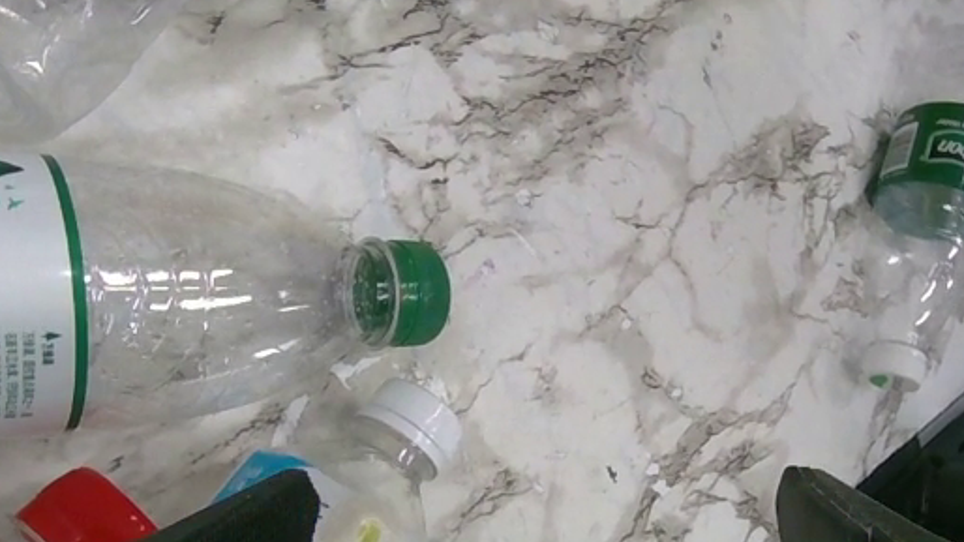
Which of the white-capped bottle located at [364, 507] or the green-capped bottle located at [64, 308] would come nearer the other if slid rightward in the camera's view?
the green-capped bottle

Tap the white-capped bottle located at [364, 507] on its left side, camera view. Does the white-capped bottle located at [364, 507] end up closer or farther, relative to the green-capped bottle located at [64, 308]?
farther

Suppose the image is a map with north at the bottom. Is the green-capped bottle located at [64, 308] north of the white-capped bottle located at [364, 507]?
no

